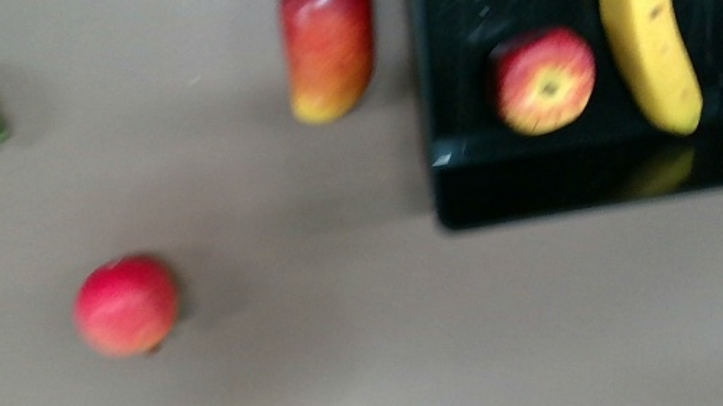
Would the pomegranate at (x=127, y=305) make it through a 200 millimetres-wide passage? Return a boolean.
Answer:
true
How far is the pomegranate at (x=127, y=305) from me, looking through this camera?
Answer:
435 millimetres
